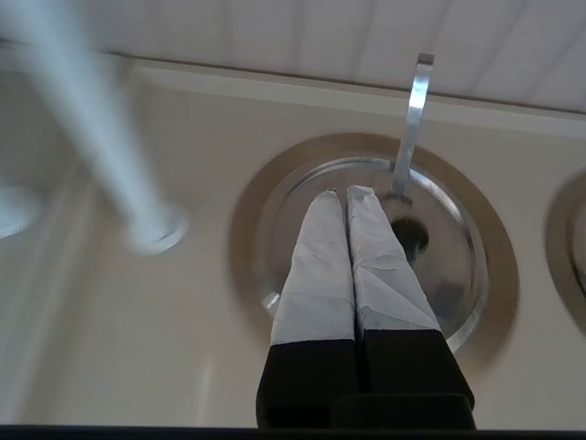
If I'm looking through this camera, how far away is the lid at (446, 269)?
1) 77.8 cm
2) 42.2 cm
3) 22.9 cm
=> 2)
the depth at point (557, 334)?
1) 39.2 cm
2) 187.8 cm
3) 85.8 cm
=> 1)
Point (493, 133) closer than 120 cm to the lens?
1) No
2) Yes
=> 2)
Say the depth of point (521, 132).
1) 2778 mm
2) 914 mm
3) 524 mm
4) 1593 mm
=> 3)
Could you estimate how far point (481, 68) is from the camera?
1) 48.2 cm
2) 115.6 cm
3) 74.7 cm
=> 1)
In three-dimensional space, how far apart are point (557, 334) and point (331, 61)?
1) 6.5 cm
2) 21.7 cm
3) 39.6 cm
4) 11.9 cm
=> 3)
